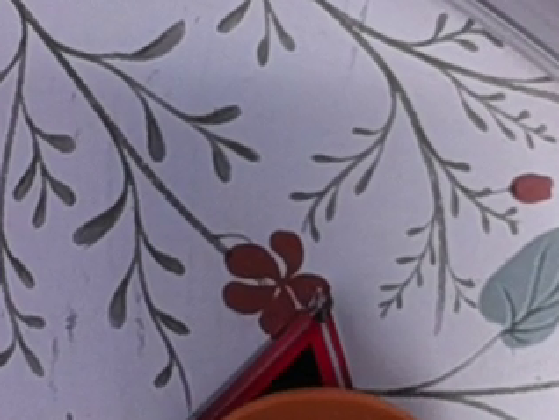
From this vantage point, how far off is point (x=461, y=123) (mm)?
~102 mm

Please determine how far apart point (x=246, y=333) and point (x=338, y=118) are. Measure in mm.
~41 mm

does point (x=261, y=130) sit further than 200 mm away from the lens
No

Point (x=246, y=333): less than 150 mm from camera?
Yes

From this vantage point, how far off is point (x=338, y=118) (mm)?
~102 mm

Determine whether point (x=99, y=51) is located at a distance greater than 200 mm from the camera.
No

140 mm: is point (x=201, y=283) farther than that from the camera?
No

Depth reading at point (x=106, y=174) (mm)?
~104 mm

